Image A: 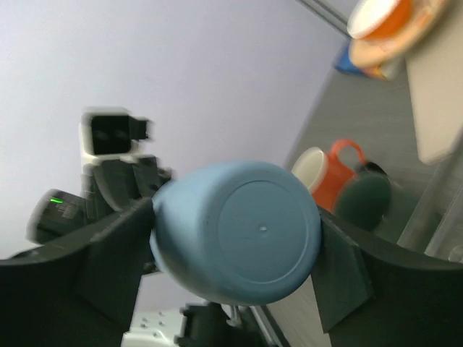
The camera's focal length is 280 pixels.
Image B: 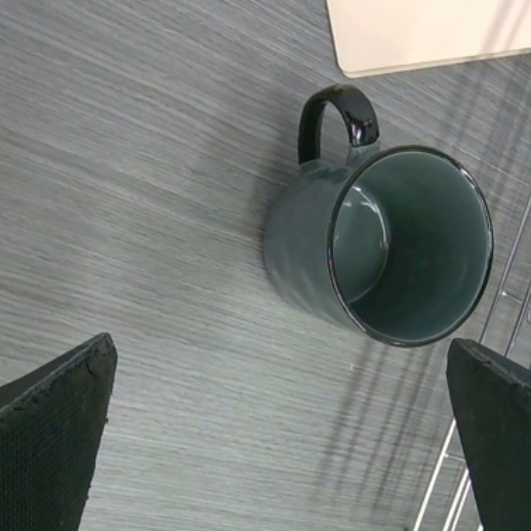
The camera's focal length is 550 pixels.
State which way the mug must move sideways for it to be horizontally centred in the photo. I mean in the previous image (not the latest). left
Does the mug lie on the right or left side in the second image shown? right
